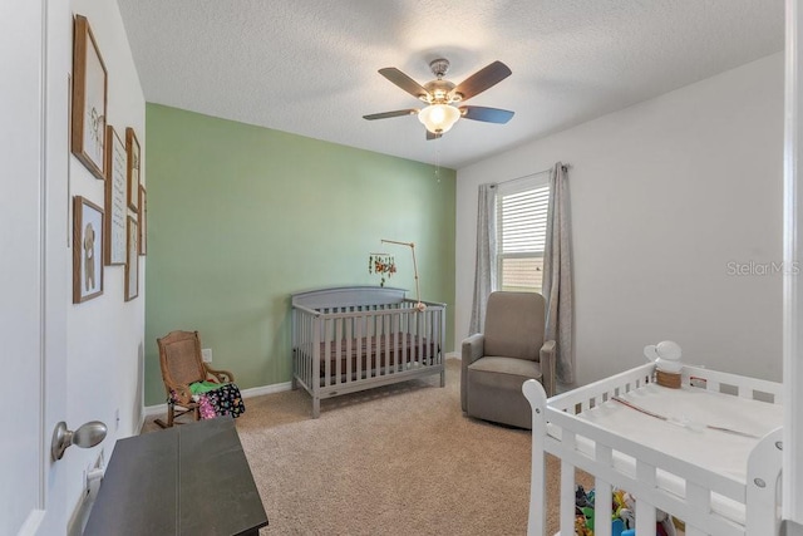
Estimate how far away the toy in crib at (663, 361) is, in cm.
168.3
